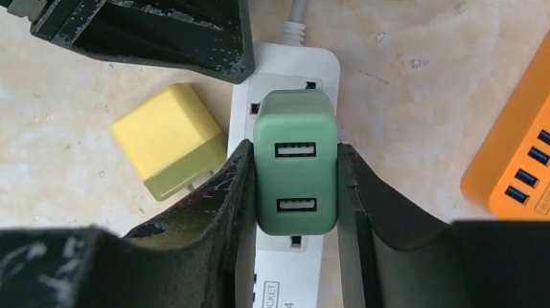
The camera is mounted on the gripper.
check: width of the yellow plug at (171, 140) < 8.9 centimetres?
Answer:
Yes.
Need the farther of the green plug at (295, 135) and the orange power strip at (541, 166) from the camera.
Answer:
orange power strip
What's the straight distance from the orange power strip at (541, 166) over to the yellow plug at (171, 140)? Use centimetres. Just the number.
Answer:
17.7
